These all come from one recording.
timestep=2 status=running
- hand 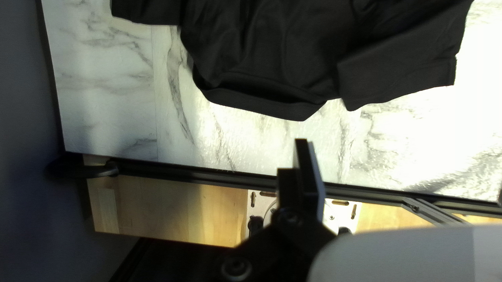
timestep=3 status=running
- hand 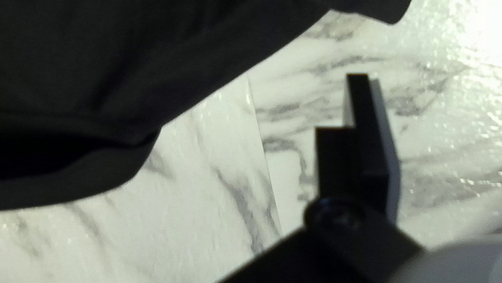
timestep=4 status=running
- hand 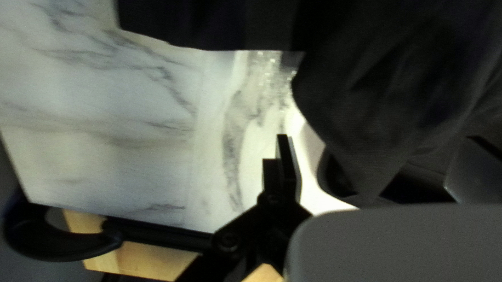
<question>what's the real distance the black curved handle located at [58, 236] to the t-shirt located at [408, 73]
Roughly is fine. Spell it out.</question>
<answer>thirteen inches</answer>
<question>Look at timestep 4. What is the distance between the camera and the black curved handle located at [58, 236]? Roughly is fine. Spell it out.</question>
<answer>eleven inches</answer>
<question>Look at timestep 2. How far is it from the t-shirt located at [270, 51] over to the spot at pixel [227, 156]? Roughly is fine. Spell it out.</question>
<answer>seven inches</answer>
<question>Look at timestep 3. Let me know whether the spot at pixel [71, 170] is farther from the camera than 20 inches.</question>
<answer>no</answer>
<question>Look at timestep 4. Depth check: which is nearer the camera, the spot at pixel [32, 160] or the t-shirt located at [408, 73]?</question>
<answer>the t-shirt located at [408, 73]</answer>
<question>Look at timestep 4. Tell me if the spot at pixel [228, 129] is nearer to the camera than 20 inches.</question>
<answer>yes</answer>
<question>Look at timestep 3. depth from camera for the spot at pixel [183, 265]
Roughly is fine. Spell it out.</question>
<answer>fifteen inches</answer>
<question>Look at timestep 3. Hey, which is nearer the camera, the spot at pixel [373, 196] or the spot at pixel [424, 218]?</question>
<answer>the spot at pixel [373, 196]</answer>
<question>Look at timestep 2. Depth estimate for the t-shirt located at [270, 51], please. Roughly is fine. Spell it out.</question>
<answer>nineteen inches</answer>
